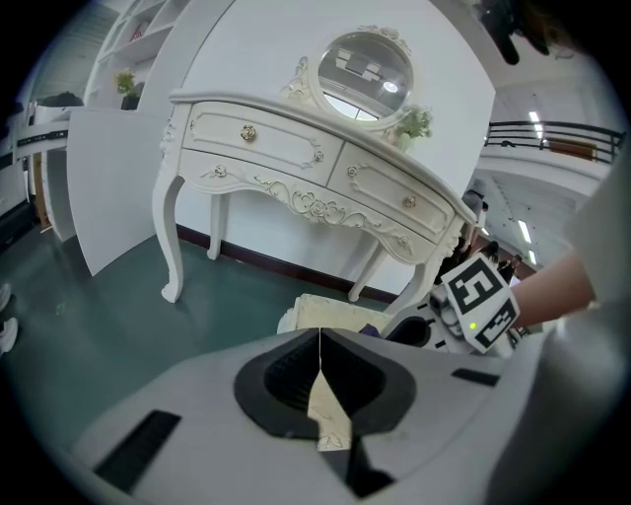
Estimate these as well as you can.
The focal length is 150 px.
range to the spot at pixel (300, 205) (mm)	349
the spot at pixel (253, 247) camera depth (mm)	883
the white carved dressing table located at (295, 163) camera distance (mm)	307
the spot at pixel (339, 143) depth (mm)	293
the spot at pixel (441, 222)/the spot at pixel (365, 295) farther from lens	spot at pixel (365, 295)
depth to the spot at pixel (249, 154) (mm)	281
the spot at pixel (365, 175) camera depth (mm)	323
